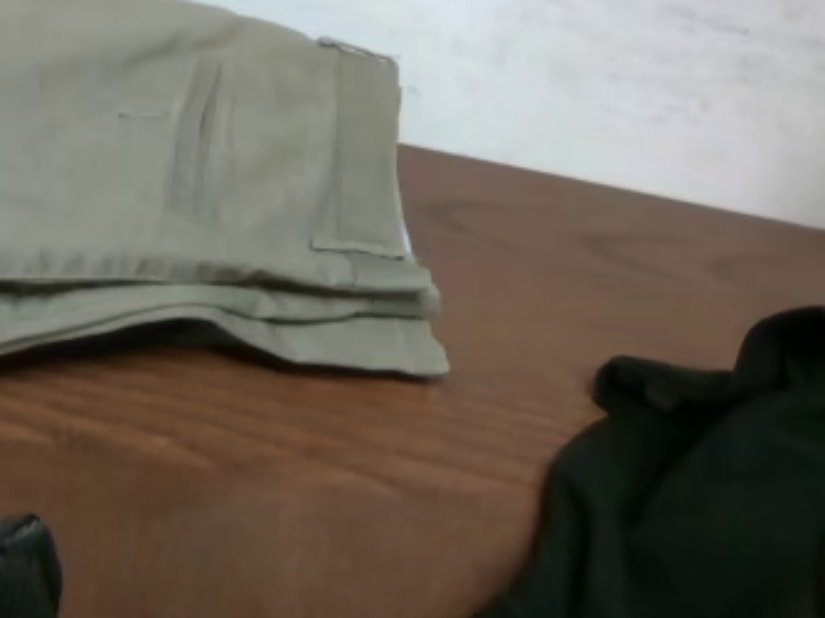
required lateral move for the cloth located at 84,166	left
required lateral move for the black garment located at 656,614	right
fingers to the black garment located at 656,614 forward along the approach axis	14.0 centimeters
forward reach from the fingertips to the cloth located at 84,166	26.3 centimeters
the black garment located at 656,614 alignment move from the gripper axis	right by 8.1 centimeters, then down by 17.5 centimeters
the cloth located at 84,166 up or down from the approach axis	down
